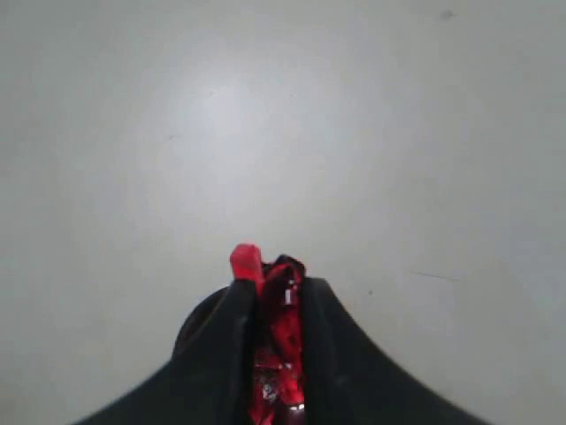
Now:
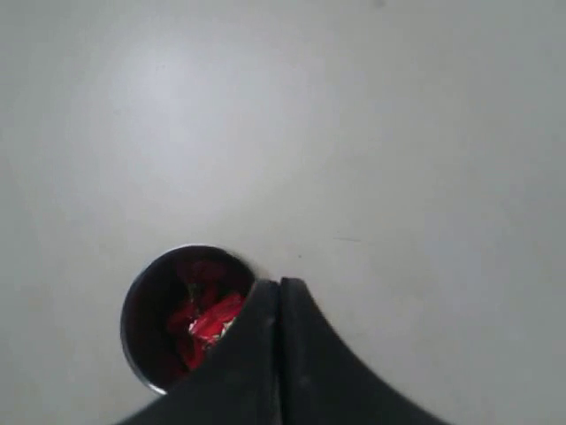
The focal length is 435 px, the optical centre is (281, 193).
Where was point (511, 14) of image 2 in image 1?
out of view
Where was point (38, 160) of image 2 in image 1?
[96, 186]
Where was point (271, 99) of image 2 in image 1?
[334, 117]
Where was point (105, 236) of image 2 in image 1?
[160, 266]
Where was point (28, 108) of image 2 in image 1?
[89, 134]
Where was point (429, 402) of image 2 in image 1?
out of view
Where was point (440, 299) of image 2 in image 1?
[545, 350]
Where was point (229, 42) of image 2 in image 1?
[289, 59]
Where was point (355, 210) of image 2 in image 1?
[435, 240]
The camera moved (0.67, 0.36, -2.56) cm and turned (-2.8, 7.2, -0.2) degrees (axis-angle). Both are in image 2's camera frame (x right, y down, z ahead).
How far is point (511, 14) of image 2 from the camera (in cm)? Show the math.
Match in image 1: out of view, so can't triangulate
Estimated depth: about 30.8 cm
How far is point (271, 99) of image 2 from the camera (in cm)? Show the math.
Match in image 1: (334, 117)
Lens distortion: small
Corrected for the turn = (334, 117) rotated by (2.8, -7.2, 0.2) degrees = (280, 96)
Disparity in x = 280 - 271 = 9 px, too small to triangulate
Estimated depth: about 30.6 cm
